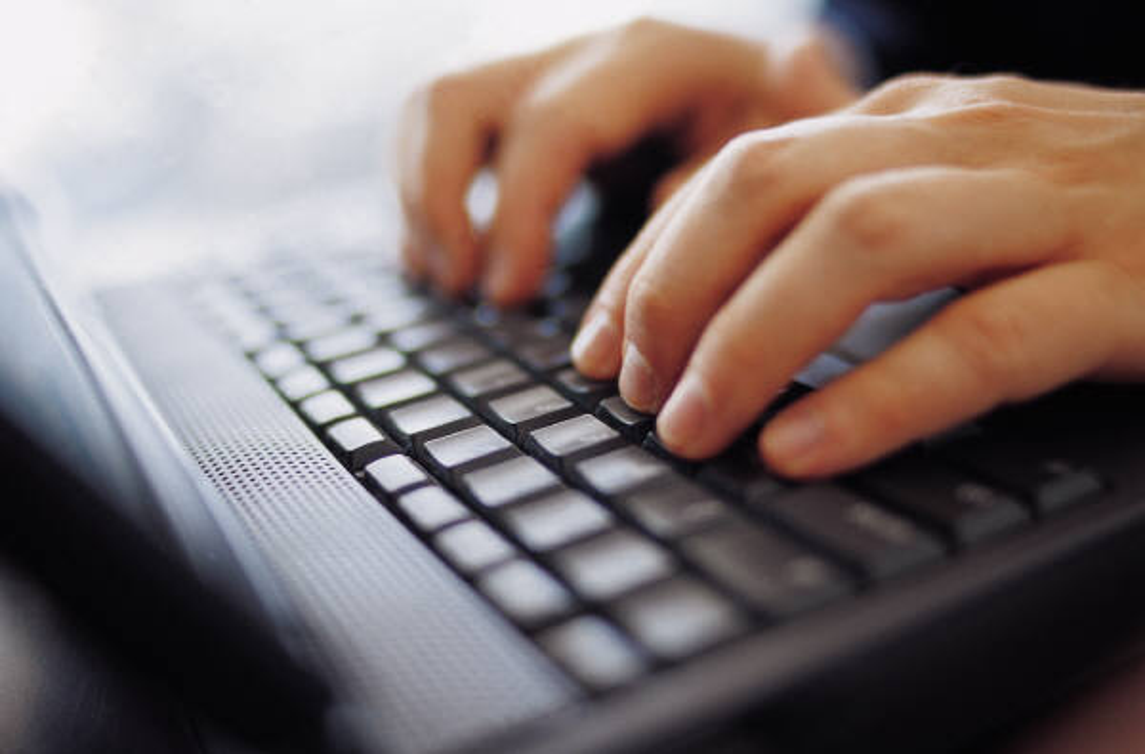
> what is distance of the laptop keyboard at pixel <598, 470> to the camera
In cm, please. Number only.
30.4
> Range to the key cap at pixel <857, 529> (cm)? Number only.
26.6
